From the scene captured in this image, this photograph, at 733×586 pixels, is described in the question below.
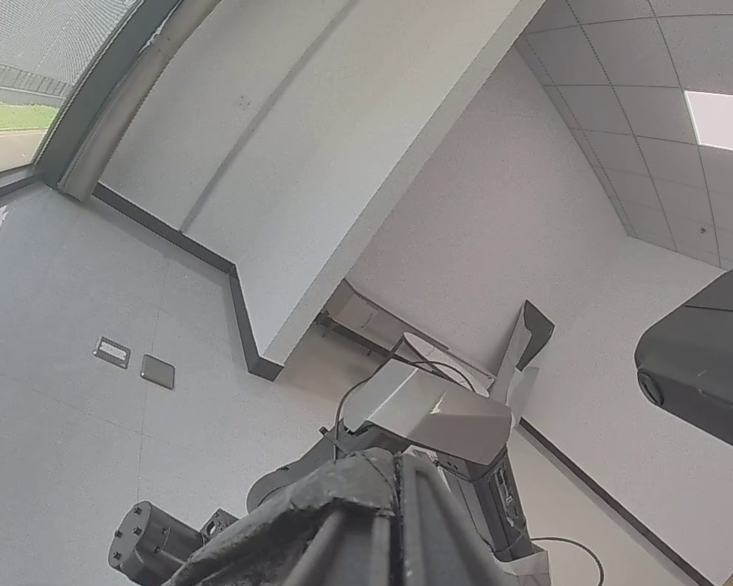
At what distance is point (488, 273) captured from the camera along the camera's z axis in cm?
352.0

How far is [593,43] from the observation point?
2.172 m

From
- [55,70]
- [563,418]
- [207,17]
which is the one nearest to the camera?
[55,70]

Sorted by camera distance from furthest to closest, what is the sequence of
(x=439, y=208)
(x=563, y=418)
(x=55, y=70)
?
(x=563, y=418) > (x=439, y=208) > (x=55, y=70)

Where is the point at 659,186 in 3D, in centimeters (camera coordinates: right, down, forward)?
(285.6, -100.4, 301.5)

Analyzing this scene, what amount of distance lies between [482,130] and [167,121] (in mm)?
2465

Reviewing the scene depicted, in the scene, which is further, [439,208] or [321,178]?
[439,208]

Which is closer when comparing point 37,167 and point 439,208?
point 37,167

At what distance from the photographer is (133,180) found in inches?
85.10

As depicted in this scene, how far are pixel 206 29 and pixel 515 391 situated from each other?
4463mm

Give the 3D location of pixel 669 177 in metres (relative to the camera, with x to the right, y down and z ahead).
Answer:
(2.795, -1.028, 2.794)

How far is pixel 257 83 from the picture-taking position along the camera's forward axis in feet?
7.311

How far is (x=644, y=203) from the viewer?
346.0 cm

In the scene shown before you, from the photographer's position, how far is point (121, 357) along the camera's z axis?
1131mm

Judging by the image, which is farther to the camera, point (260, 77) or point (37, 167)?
point (260, 77)

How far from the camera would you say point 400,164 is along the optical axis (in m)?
1.565

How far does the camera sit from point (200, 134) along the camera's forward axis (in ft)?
7.313

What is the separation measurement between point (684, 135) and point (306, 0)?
302.0 centimetres

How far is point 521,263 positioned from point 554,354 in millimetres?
1470

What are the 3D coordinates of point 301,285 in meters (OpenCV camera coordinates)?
(-0.287, -0.031, 1.688)

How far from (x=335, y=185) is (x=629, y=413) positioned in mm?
3785

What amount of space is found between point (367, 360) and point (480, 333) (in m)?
1.340

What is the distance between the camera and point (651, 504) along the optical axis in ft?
9.387
